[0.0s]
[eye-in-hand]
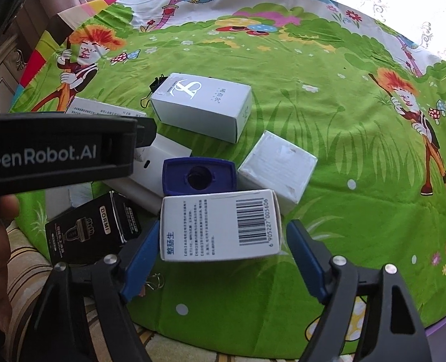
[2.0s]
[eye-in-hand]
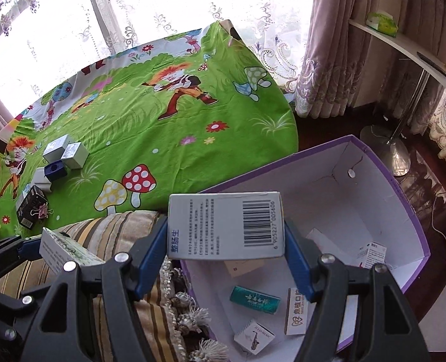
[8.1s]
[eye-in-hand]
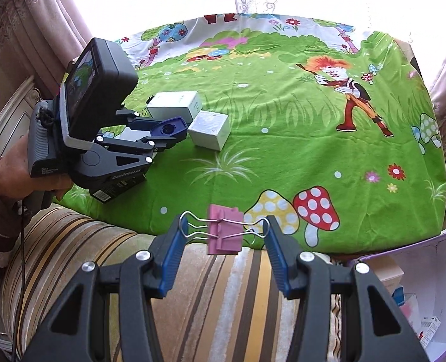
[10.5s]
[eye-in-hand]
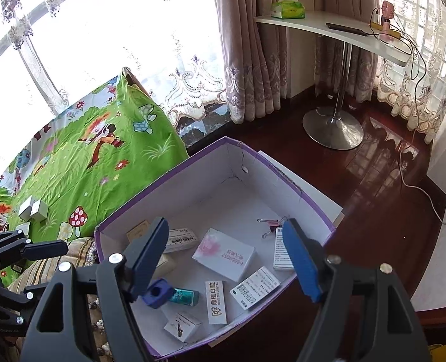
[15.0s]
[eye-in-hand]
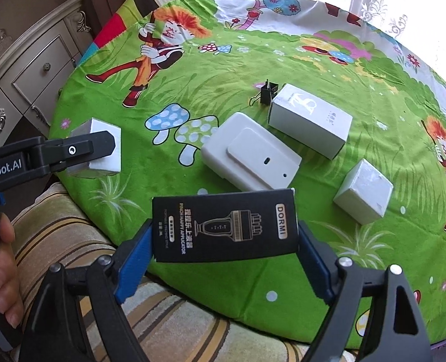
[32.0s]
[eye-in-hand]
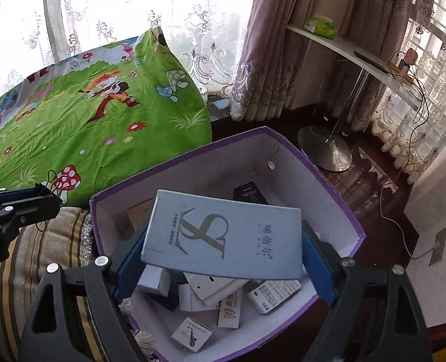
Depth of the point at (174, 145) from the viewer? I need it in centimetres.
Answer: ~28.4 cm.
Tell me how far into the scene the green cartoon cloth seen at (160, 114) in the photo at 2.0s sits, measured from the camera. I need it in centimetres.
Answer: ~34.9 cm.
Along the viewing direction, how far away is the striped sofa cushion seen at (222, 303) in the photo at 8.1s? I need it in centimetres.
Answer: ~12.3 cm.
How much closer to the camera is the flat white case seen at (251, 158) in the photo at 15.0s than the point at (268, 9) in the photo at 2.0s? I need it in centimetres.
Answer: 39.4 cm.
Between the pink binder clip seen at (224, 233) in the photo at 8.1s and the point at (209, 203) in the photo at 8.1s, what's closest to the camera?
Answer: The pink binder clip seen at (224, 233) in the photo at 8.1s.
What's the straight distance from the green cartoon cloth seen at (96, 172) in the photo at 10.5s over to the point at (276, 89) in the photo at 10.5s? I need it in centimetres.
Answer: ~105.1 cm.
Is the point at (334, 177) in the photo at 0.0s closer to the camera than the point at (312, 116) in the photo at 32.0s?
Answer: Yes.
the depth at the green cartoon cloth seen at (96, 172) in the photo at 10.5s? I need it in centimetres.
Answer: ~37.7 cm.
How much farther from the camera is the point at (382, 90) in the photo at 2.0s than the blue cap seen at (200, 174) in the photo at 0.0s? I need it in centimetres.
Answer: 82.8 cm.
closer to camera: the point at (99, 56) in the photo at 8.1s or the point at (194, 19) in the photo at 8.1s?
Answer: The point at (99, 56) in the photo at 8.1s.
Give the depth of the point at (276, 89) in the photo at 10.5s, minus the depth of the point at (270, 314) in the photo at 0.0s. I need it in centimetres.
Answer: 92.5 cm.
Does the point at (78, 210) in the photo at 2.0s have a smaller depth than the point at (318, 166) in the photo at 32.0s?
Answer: Yes.
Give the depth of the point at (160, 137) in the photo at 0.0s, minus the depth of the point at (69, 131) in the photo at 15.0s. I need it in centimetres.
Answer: -3.7 cm.
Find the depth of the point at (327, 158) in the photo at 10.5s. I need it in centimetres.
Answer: ~101.0 cm.
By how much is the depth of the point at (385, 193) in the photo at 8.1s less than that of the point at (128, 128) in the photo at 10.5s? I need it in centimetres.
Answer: 22.8 cm.
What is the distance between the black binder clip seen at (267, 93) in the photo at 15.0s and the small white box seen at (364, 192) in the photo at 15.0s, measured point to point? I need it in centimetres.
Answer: ~15.0 cm.
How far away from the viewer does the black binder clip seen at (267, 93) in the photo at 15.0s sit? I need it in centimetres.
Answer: ~20.5 cm.
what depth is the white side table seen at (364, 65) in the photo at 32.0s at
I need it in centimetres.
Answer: ~46.7 cm.
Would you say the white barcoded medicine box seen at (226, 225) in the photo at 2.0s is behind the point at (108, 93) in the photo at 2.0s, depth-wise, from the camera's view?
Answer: No.
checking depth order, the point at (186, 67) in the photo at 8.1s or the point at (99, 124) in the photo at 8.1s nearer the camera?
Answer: The point at (99, 124) in the photo at 8.1s.
